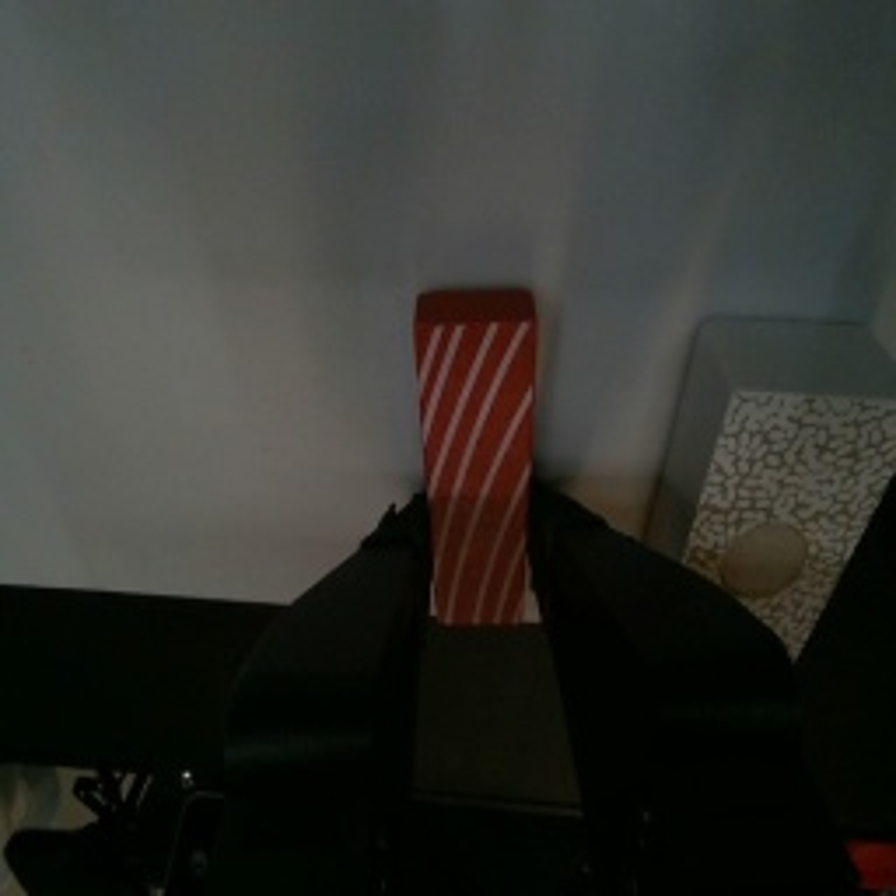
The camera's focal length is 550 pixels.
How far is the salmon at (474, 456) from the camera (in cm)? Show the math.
Actual span ≈ 2.3 cm
Opposite edges: (425, 456), (530, 456)
Span in pixels = 530 − 425 = 105 px
Depth = focal length × actual span ÷ span in pixels = 550 × 2.3 ÷ 105 = 12.0 cm
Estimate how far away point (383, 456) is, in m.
0.142
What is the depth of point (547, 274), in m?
0.115
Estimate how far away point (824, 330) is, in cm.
11.2
